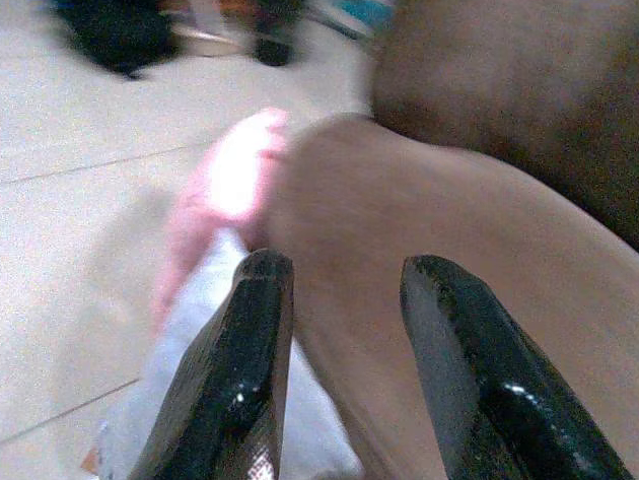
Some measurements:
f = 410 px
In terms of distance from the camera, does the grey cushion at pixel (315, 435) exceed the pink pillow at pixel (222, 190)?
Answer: No
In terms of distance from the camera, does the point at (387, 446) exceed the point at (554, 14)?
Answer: No
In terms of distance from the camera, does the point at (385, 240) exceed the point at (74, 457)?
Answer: No
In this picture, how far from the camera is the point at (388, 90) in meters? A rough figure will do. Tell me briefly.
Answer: Looks like 0.60 m.
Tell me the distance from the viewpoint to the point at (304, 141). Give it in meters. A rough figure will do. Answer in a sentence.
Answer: It's roughly 0.60 m from the lens.
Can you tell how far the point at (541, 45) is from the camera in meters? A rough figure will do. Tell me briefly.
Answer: Somewhere near 0.57 m.
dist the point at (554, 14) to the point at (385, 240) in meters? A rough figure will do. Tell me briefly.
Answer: Roughly 0.42 m in a straight line.
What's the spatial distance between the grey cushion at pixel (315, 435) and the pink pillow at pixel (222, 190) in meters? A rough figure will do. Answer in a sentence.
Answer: It's about 0.31 m.
